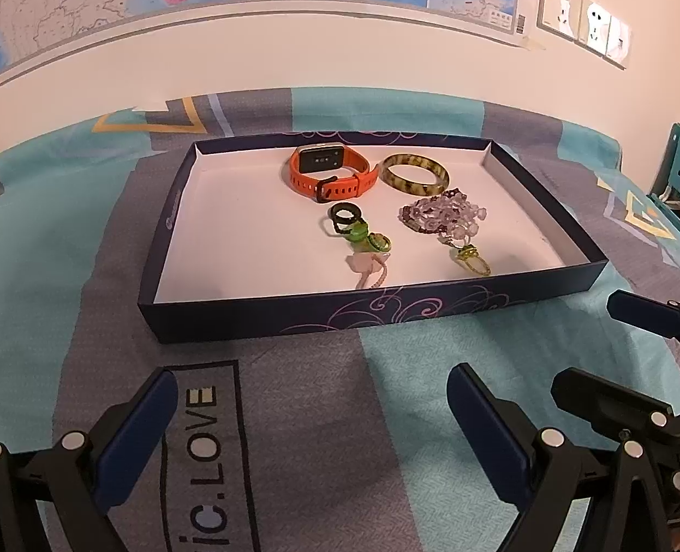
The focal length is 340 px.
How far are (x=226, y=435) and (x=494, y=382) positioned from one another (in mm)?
135

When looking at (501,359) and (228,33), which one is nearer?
(501,359)

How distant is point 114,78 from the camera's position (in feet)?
0.89

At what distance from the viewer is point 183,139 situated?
333 mm

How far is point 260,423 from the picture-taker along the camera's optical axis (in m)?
0.14

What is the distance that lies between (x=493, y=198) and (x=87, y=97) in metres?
0.46

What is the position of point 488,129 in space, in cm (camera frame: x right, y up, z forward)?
(20.8, 19.9, 39.9)

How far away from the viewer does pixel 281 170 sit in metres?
0.28

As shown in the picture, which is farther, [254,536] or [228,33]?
[228,33]

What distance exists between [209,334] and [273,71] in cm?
31.0

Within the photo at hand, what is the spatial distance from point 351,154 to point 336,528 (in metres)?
0.27

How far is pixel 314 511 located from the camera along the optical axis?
4.33 inches

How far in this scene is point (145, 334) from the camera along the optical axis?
0.516 feet

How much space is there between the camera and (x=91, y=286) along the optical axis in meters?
0.17

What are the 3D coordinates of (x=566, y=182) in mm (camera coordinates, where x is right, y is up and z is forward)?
(272, 109, 322)

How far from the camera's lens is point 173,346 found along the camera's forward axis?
0.15 m

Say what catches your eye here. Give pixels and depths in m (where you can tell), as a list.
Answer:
- pink charm (368, 263): 0.202 m
- yellow-green ring (472, 261)
- orange watch (328, 171)
- mottled green bangle (415, 174)
- shallow dark blue box (363, 312): 0.165 m
